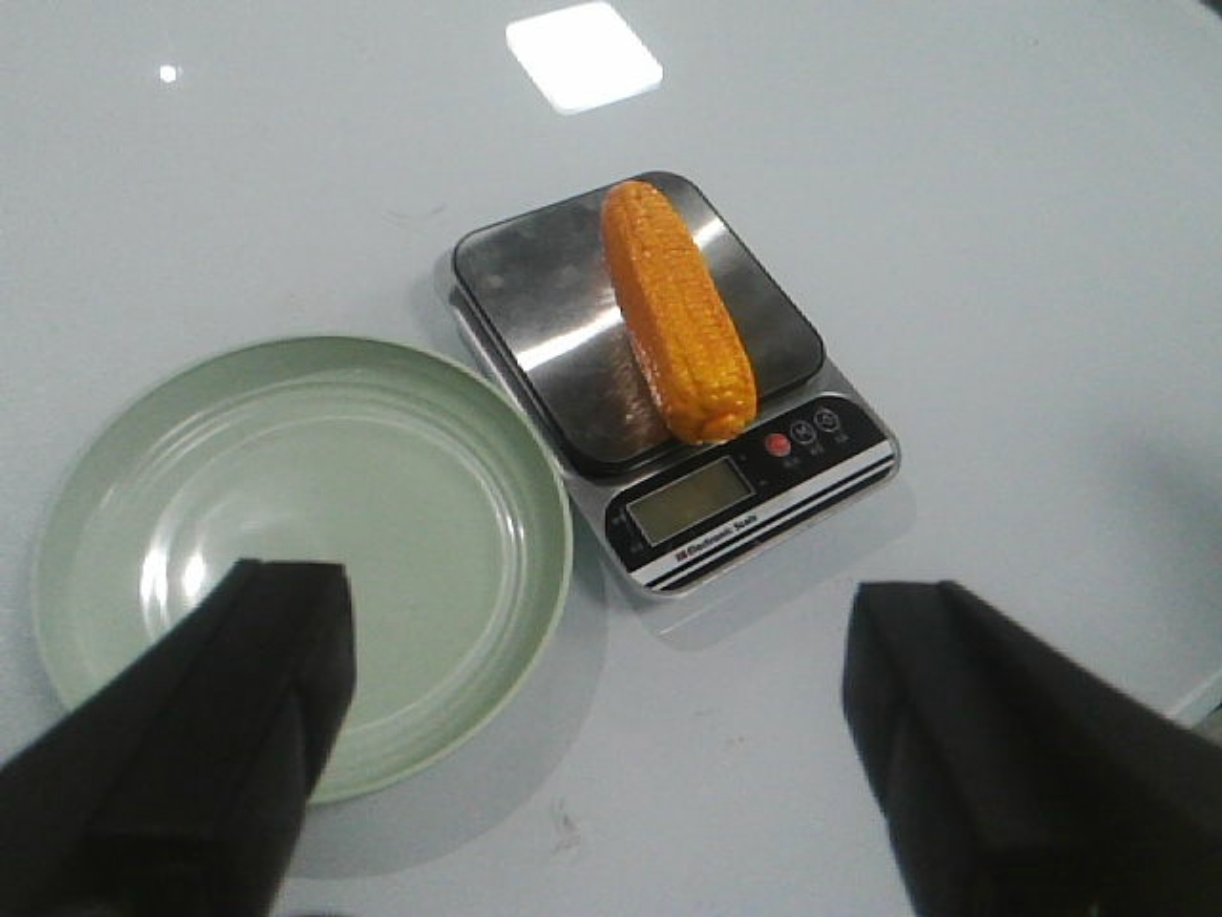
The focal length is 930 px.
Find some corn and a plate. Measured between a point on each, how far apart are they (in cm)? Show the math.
Corn: at (690, 348), depth ≈ 37.3 cm
Plate: at (371, 457), depth ≈ 40.7 cm
Gap in the image plane ≈ 14.3 cm
Depth gap = 40.7 - 37.3 = 3.4 cm
Total distance = √(gap in the image plane² + depth gap²) = √(14.3² + 3.4²) = 14.7 cm
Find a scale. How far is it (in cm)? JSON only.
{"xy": [676, 511], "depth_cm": 39.5}
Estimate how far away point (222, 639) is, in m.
0.092
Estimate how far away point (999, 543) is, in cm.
43.6
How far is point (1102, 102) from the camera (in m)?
0.637
